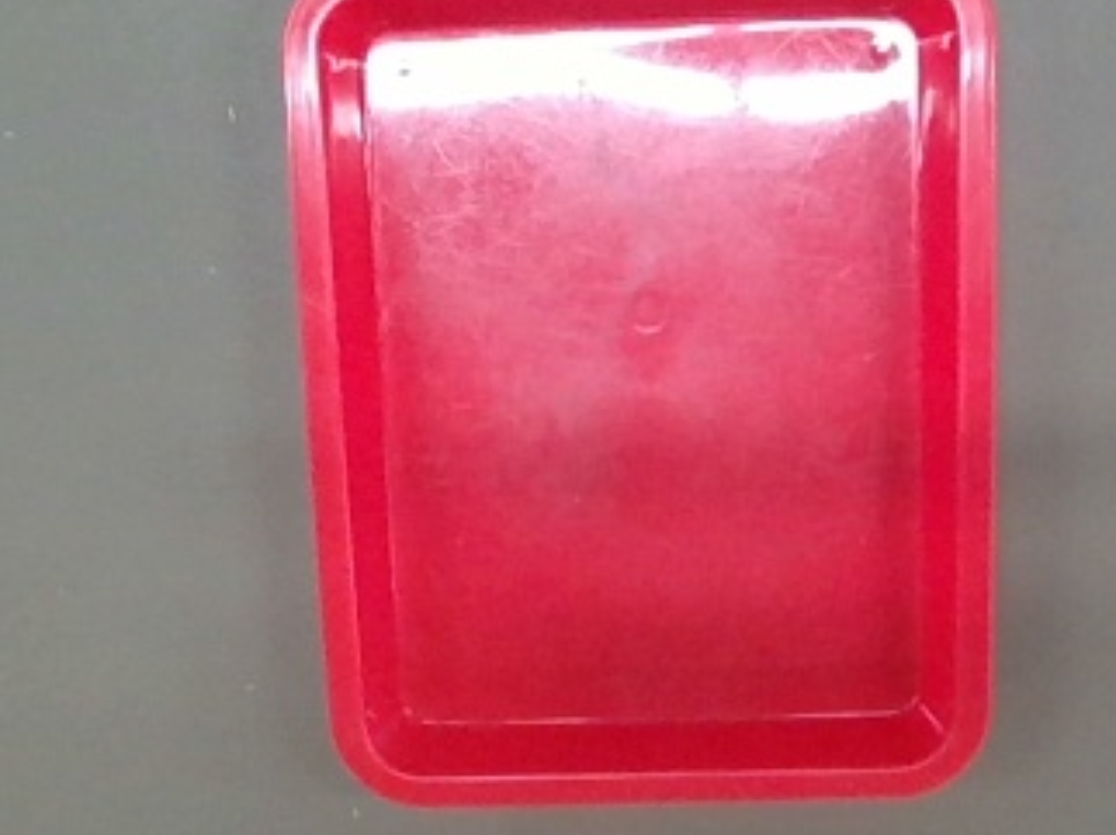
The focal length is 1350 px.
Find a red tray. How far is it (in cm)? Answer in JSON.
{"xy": [646, 209], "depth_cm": 53.3}
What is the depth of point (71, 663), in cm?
56.8
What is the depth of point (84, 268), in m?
0.54
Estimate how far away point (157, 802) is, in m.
0.58
